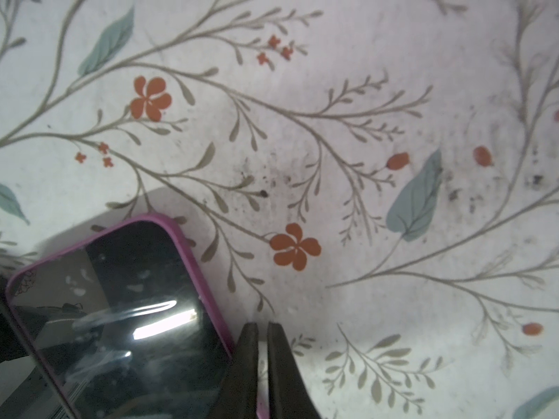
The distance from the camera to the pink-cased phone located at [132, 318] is 9 cm.
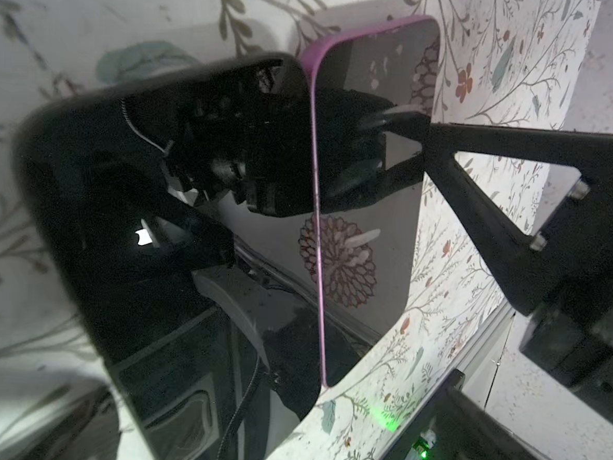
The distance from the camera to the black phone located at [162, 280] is 8 cm.
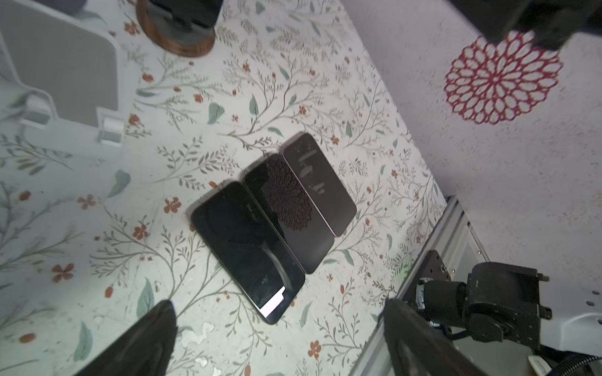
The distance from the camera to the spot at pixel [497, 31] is 14 cm.
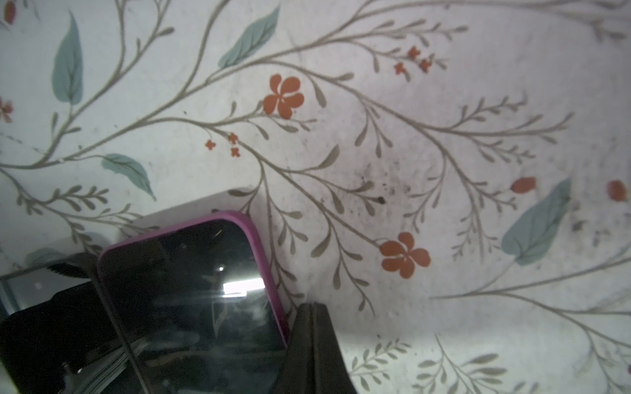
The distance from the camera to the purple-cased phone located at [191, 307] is 9 cm.
